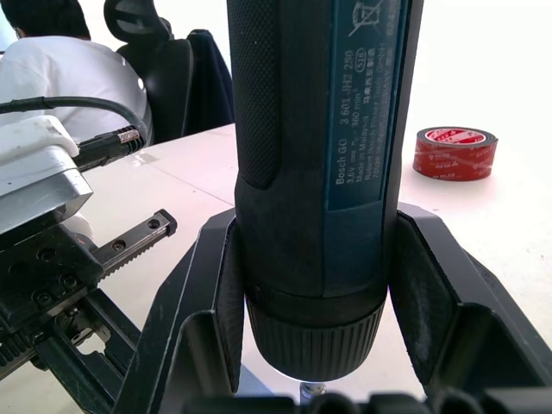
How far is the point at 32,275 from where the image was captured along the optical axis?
0.401 feet

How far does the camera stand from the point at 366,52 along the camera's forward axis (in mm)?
56

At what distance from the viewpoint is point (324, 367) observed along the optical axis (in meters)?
0.085

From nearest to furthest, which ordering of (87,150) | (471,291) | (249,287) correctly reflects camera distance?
(471,291) → (249,287) → (87,150)

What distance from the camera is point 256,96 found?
61 mm

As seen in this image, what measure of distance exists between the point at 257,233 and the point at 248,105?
0.027m

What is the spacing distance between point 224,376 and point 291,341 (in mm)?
21

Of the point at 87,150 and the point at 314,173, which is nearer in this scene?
the point at 314,173

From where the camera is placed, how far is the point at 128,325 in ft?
0.442

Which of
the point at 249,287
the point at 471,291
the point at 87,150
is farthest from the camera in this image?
the point at 87,150

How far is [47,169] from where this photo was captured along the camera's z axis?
0.100 metres

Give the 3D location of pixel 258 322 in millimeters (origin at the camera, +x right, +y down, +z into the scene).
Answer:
(-5, 32, 89)

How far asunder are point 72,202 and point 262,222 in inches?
2.90

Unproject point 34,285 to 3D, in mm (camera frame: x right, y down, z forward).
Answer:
(-88, 31, 122)

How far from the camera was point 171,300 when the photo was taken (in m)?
0.061

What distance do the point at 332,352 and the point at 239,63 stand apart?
0.068m

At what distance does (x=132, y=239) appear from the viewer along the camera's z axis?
15.6 cm

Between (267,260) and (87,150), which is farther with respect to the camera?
(87,150)

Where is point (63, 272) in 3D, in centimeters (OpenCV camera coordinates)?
(-8.1, 2.7, 12.7)

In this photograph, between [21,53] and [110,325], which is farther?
[21,53]

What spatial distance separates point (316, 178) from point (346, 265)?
21 millimetres

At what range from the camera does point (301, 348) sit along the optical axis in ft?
0.269
